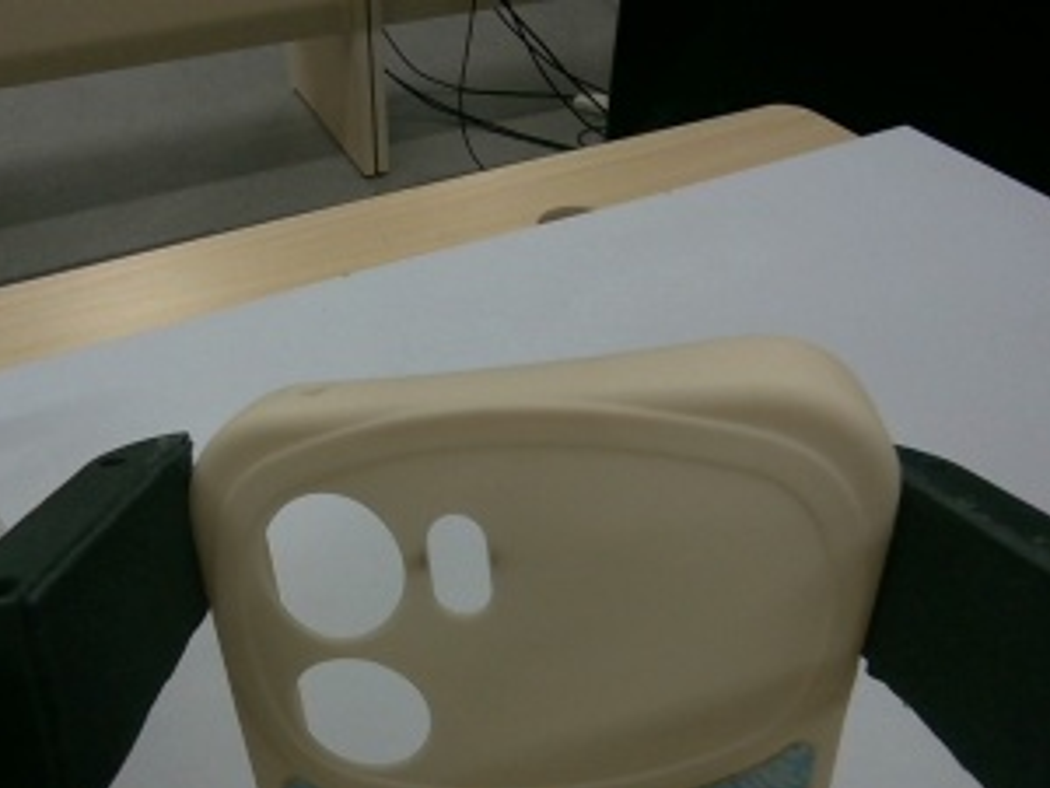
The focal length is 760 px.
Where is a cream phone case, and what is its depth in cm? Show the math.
Position in the image: (600, 691)
Edges: (213, 598), (875, 584)
Size in the image = √((875 − 213)² + (598 − 584)²) = 662 px
Actual size ≈ 7.2 cm
Distance = focal length × actual size ÷ size in the image = 760 × 7.2 ÷ 662 = 8.3 cm
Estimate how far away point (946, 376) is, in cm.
34.4
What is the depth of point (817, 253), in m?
0.404
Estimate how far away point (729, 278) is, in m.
0.391
